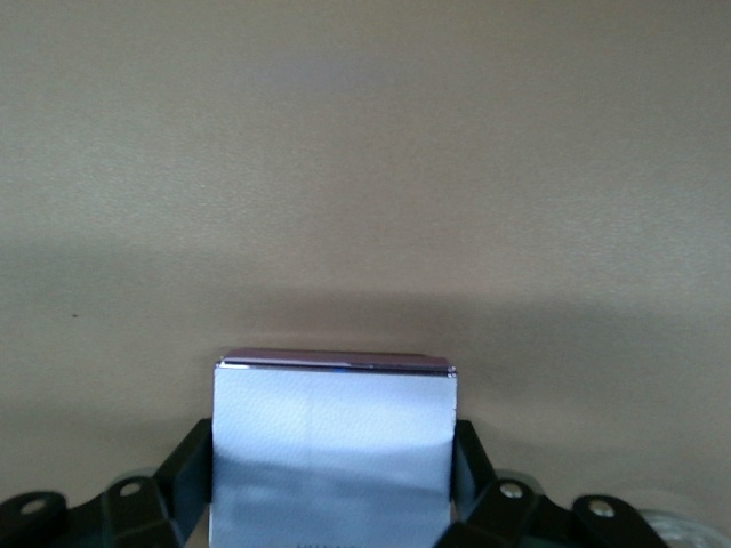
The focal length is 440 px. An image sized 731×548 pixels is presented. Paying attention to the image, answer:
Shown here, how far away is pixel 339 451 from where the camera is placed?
0.431ft

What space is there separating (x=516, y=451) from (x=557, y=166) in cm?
10.0

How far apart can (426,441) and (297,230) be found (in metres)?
0.08

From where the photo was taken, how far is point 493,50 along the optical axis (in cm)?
14.7

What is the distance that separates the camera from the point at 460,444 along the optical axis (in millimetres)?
132

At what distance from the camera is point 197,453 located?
0.13m

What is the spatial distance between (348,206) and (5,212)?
11.4 cm

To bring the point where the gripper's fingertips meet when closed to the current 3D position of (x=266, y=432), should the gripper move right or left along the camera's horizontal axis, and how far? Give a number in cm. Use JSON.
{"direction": "left", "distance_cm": 1.9}

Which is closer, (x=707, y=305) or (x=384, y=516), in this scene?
(x=384, y=516)

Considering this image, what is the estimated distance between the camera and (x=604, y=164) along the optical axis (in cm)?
15.0

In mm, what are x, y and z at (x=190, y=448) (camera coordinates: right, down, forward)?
(-53, 51, 131)

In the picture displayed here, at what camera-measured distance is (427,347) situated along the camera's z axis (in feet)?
0.49

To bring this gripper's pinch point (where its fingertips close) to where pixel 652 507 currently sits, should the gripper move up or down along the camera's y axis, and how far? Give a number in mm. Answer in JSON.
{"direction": "down", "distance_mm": 23}

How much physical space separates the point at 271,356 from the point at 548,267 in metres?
0.10

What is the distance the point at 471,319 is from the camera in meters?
0.15

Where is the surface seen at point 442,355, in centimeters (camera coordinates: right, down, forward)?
(2.5, 2.7, 15.1)

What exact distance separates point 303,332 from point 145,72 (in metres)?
0.10

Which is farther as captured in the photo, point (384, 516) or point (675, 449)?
point (675, 449)

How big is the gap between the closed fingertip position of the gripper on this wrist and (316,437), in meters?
0.04

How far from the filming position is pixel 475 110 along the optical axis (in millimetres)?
148

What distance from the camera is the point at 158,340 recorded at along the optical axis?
14.8cm

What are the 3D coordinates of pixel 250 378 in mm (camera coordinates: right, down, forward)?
(-35, 30, 131)

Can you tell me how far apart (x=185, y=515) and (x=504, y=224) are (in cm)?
13.1

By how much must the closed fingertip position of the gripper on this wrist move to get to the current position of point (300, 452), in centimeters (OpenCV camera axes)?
(-0.9, -0.7, -3.2)
